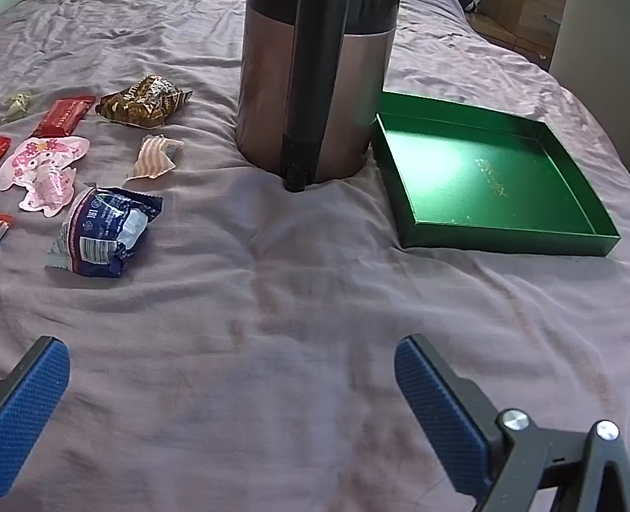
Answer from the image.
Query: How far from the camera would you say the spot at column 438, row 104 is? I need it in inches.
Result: Close to 18.2 inches.
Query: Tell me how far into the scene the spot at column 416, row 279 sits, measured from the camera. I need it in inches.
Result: Roughly 11.8 inches.
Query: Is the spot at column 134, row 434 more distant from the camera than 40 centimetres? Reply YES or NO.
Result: NO
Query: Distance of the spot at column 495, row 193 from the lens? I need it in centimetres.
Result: Roughly 40.5 centimetres from the viewpoint.
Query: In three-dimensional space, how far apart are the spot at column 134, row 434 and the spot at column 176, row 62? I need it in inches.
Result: Around 18.4 inches.
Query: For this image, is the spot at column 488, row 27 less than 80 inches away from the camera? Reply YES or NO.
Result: YES
